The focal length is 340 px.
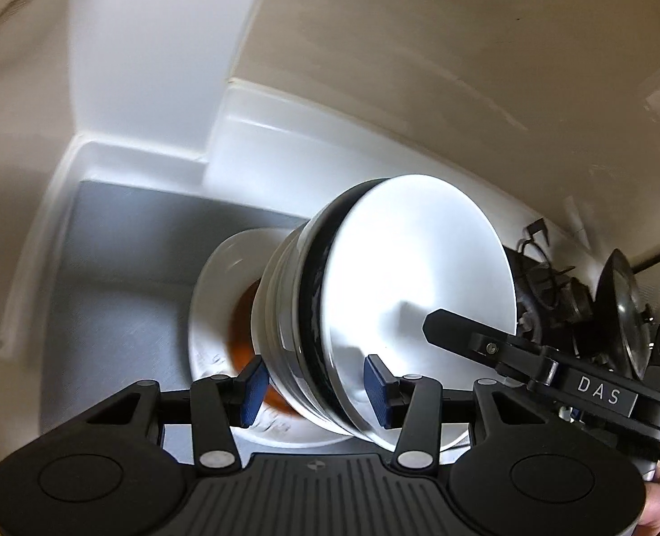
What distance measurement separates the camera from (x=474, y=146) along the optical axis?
50.4 cm

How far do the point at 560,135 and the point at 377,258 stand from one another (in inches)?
21.01

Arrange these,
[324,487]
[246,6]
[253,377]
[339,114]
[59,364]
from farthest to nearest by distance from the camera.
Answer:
[339,114] > [59,364] > [246,6] > [253,377] > [324,487]

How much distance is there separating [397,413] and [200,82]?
285 mm

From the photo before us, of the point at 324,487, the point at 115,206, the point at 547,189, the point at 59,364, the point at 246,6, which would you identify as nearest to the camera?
the point at 324,487

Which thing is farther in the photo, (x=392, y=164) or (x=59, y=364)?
(x=392, y=164)

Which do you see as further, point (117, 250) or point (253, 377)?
point (117, 250)

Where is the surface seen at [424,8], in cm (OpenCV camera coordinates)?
(11.1, -30.3, 29.2)

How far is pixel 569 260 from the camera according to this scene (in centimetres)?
75.5

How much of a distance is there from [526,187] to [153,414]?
0.722 metres

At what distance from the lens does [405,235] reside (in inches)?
6.32

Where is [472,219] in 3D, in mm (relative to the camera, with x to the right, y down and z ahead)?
(72, -25, 157)

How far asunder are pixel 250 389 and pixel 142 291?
0.227 meters

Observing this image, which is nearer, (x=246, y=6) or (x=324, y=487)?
(x=324, y=487)

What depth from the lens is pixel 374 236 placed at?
0.155 metres

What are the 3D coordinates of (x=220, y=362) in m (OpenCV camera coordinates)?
(-0.096, 0.083, 0.276)

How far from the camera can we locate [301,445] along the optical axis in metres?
0.276

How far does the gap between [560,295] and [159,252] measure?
78.3cm

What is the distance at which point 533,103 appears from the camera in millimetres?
402

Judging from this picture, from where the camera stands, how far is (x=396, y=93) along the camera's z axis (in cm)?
41.6

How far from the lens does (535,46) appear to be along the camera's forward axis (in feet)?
1.023

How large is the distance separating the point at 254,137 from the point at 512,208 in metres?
0.539

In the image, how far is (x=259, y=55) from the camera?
0.355 m
